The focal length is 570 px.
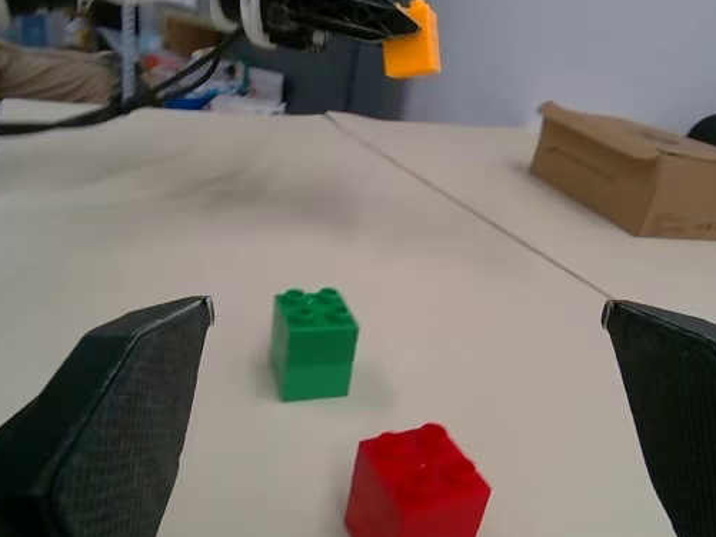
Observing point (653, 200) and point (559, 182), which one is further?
point (559, 182)

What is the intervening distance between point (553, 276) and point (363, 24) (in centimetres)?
21.5

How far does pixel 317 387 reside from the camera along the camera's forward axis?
241mm

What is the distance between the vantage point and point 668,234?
1.751 feet

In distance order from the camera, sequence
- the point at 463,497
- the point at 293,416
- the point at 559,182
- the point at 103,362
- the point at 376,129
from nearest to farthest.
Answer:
the point at 103,362, the point at 463,497, the point at 293,416, the point at 559,182, the point at 376,129

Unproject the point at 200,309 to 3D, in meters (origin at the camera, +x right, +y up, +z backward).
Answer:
(-0.027, -0.007, -0.097)

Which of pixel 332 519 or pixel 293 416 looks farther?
pixel 293 416

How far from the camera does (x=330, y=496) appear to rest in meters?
0.196

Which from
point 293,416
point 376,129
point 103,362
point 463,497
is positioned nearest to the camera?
point 103,362

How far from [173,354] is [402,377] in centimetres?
19.1

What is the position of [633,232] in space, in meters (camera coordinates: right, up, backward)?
(0.262, 0.035, -0.527)

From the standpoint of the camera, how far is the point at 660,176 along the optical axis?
0.507m

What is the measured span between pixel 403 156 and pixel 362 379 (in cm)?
44.2

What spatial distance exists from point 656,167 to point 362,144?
326 mm

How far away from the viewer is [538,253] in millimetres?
447

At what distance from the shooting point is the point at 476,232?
464 mm

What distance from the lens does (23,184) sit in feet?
1.342

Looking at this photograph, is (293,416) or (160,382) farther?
(293,416)

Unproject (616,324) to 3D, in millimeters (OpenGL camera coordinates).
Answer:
(45, -10, -97)

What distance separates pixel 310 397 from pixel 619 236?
389 millimetres

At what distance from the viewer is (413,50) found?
1.197 ft

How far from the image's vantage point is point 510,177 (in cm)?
65.3

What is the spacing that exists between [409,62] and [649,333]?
12.49 inches
